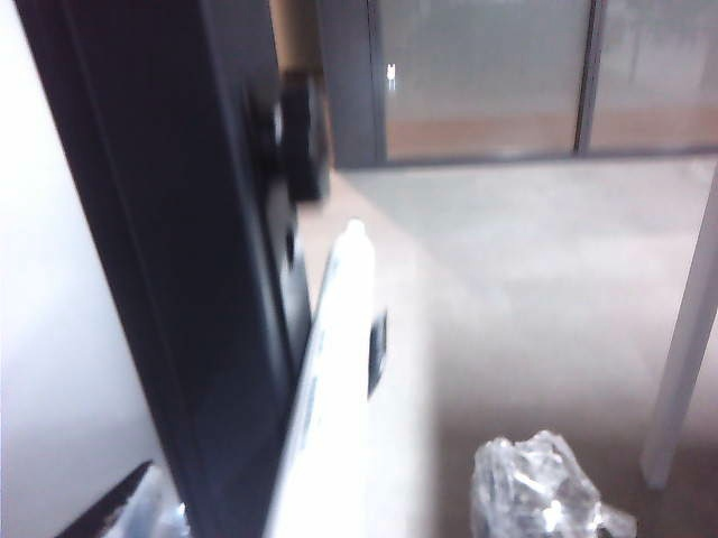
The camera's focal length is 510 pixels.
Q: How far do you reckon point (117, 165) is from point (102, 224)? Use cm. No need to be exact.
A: 2 centimetres.
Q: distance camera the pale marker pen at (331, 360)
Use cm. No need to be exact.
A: 11 centimetres.
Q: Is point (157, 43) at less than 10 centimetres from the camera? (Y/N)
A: Y.
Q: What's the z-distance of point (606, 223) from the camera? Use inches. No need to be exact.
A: 83 inches.
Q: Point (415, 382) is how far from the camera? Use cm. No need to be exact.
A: 138 centimetres.
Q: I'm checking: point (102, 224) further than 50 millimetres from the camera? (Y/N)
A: Y.
